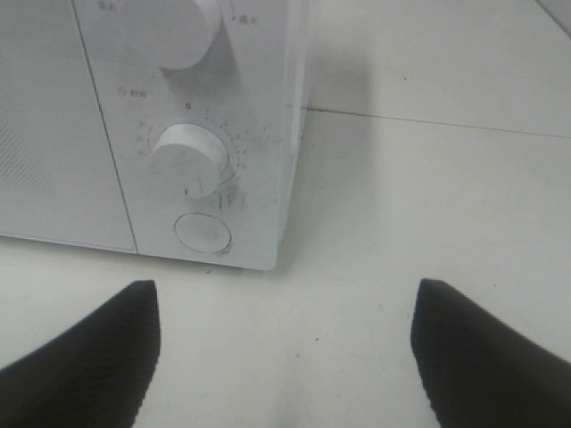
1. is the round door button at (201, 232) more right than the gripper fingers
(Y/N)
N.
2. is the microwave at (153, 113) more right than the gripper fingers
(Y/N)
N.
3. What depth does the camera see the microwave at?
222 millimeters.
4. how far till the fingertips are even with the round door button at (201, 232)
148 millimeters.
